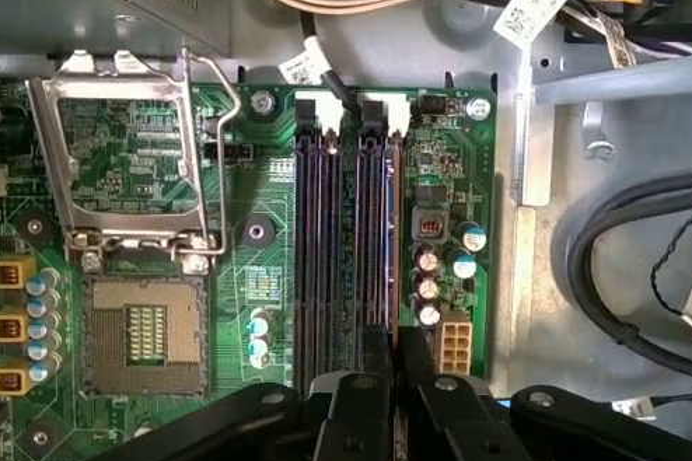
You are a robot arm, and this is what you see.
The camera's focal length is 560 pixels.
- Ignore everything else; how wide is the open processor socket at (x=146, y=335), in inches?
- That'd be about 1.6 in.
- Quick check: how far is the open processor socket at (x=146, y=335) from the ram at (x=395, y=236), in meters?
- Best guess: 0.093 m.
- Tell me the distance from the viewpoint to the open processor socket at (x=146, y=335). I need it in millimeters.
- Maybe 188 mm.
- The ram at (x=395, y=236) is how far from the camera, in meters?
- It's 0.173 m away.
